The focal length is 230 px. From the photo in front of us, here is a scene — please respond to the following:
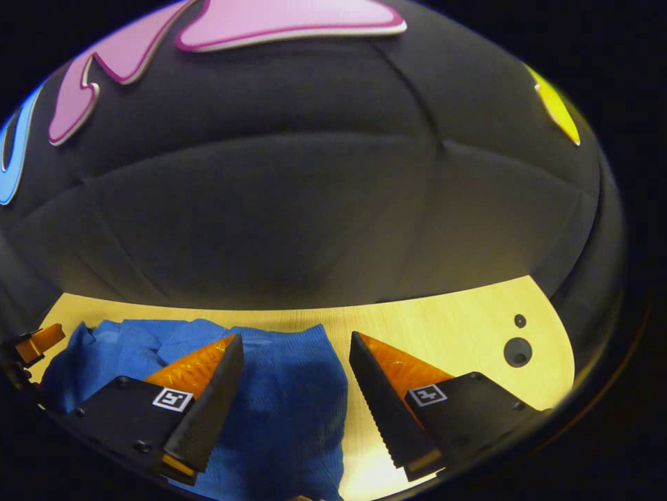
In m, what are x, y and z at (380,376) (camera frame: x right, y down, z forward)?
(0.027, 0.072, 0.096)

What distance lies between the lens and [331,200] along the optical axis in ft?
0.619

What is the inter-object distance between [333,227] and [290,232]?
0.132 feet

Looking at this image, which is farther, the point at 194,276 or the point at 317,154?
the point at 194,276

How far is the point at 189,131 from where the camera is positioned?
125mm

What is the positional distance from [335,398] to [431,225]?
8.51 inches

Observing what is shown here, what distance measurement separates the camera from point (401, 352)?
0.120m

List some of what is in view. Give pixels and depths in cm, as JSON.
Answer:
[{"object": "garment", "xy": [285, 396], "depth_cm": 16.6}]

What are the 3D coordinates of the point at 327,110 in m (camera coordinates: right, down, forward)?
(0.001, -0.118, 0.136)

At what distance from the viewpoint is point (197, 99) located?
10.7 centimetres

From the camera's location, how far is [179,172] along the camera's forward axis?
0.479 feet

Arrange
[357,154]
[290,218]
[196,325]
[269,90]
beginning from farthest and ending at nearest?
[196,325], [290,218], [357,154], [269,90]

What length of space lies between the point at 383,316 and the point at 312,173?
21.5 cm

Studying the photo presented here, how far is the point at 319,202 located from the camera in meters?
0.188

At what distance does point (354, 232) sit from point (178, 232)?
179 millimetres

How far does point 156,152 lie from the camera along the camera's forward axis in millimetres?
126

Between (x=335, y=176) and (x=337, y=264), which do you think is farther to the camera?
(x=337, y=264)

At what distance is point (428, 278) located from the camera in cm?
27.8
